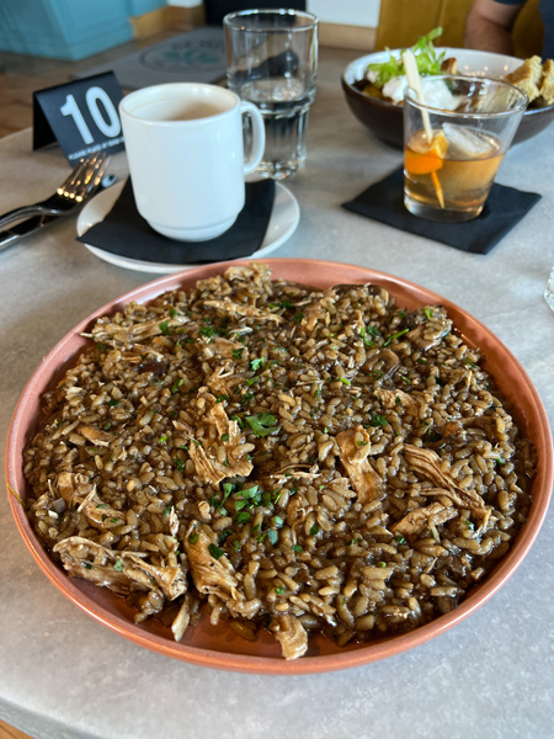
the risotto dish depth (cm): 35
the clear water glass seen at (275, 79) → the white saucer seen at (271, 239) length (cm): 15
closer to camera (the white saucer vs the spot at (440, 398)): spot at (440, 398)
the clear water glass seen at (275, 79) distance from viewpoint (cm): 56
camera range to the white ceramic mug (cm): 45
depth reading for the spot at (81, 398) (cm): 38
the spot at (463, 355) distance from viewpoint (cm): 40
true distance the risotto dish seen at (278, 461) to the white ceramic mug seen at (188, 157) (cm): 20
